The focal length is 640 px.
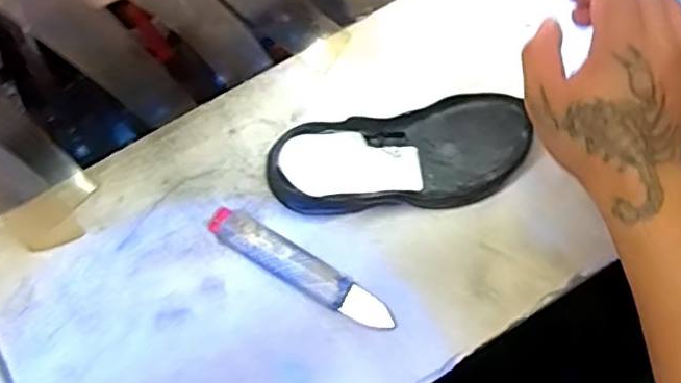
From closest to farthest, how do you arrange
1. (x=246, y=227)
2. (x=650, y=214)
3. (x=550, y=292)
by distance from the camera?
(x=650, y=214) → (x=550, y=292) → (x=246, y=227)

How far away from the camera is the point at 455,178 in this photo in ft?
1.648

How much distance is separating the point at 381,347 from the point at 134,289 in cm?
19.9

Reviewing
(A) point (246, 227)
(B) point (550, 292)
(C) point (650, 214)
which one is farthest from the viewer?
(A) point (246, 227)

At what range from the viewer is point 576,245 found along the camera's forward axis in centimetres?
47.8

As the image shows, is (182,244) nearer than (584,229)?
No

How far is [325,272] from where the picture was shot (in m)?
0.503

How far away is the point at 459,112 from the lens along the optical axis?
0.513 metres

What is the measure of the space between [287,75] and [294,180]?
114 mm

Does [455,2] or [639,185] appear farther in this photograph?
[455,2]

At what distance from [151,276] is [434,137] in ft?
0.816

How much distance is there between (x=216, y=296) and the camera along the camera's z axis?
52.2cm

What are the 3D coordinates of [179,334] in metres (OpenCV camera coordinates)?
(-0.120, 0.109, 0.518)

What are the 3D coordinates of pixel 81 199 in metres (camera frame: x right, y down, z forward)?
(-0.207, 0.006, 0.568)

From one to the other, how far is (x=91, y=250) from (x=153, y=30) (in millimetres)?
200

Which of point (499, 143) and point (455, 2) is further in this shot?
point (455, 2)

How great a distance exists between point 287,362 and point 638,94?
1.042ft

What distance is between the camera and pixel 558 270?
477 mm

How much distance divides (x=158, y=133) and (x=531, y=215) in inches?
12.65

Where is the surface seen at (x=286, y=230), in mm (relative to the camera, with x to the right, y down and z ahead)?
(-41, 31, 531)

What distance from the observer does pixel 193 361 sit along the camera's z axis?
1.671ft

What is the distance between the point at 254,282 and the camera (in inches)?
20.44

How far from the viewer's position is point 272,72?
1.896 ft
